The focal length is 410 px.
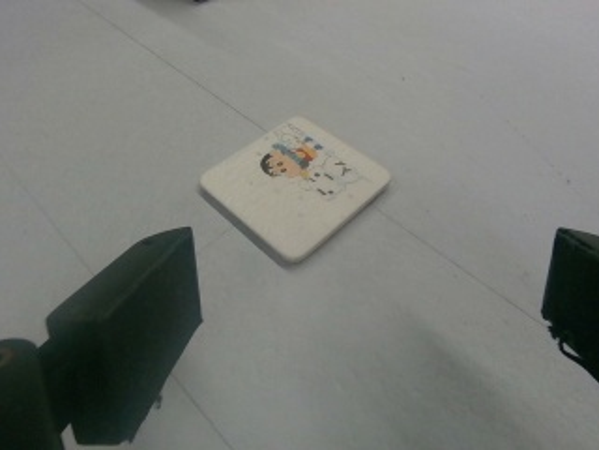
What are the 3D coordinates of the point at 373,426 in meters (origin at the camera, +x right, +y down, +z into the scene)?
(0.021, 0.058, 0.115)

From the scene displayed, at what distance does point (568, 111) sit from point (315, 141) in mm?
130

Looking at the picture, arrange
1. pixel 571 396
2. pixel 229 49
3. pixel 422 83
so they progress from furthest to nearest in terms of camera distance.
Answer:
pixel 229 49 → pixel 422 83 → pixel 571 396

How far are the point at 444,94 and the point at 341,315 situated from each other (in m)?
0.133

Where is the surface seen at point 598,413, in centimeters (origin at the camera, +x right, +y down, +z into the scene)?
(8.8, 5.6, 11.2)

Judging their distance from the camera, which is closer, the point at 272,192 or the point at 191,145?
the point at 272,192

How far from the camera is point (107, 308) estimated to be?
63 millimetres

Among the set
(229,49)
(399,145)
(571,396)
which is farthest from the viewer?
(229,49)

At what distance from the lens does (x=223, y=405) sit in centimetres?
12.1

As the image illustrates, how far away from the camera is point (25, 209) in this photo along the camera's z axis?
0.170m

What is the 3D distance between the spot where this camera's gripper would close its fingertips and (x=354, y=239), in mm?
42

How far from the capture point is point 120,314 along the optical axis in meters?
0.065

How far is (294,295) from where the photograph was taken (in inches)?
5.54

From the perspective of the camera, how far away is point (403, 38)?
23.6 centimetres

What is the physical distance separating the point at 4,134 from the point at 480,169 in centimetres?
21.6

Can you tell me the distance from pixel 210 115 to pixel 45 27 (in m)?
0.139

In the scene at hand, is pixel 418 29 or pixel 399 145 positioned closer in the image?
pixel 399 145

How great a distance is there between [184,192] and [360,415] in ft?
0.356

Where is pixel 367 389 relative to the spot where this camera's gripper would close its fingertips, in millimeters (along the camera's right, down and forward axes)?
(2, 43, 10)

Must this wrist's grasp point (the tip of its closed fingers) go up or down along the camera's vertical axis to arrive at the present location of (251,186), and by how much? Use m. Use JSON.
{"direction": "up", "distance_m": 0.022}

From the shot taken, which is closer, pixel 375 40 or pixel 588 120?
pixel 588 120

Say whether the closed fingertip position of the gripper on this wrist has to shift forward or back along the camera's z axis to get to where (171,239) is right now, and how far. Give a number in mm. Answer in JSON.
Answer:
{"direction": "back", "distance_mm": 24}

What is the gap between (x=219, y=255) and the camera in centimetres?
15.2

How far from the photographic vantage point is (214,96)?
0.208 m

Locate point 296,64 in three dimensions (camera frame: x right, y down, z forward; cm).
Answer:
(-0.1, -8.8, 22.3)

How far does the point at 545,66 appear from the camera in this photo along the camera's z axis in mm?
216

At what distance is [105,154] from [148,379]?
140 millimetres
